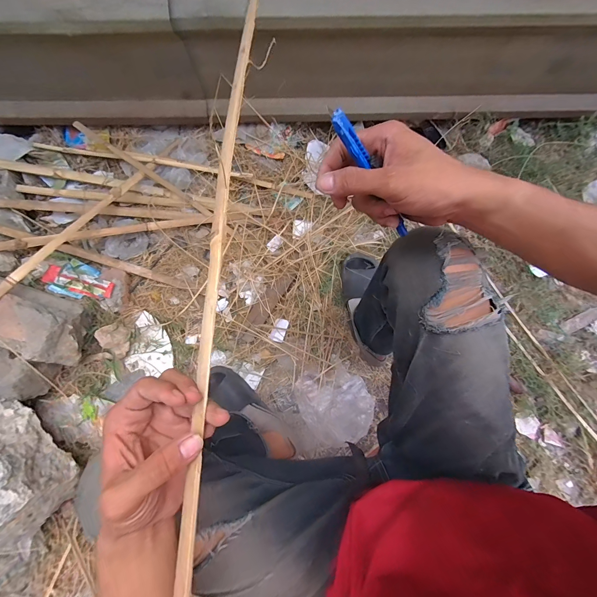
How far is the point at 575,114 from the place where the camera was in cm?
90.6

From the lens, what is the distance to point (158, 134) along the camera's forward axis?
958 millimetres

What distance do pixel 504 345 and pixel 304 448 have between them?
0.61m

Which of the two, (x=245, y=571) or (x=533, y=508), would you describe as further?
(x=245, y=571)

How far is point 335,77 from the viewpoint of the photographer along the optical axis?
33.34 inches

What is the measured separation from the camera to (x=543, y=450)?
0.74 metres

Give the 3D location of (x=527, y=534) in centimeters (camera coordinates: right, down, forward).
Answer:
(20.8, 21.4, 25.4)

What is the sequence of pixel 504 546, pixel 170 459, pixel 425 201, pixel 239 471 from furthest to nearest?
pixel 239 471, pixel 504 546, pixel 425 201, pixel 170 459

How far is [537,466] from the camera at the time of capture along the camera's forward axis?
720 millimetres

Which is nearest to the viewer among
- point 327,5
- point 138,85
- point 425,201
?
point 425,201

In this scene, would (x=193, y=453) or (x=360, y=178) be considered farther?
(x=360, y=178)

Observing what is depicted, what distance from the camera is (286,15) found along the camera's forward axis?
2.105 feet

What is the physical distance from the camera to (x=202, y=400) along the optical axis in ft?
0.74

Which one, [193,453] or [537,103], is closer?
[193,453]

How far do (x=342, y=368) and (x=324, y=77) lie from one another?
0.88 m

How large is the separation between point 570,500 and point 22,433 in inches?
52.35

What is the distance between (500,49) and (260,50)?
63.9cm

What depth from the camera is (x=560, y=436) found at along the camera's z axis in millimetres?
752

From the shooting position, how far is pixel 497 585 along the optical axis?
24.2 cm

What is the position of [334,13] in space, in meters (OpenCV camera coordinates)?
(0.083, -0.661, 0.650)

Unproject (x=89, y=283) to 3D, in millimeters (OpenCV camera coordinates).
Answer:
(-598, -44, 803)

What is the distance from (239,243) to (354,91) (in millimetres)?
613

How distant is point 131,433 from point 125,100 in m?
1.03
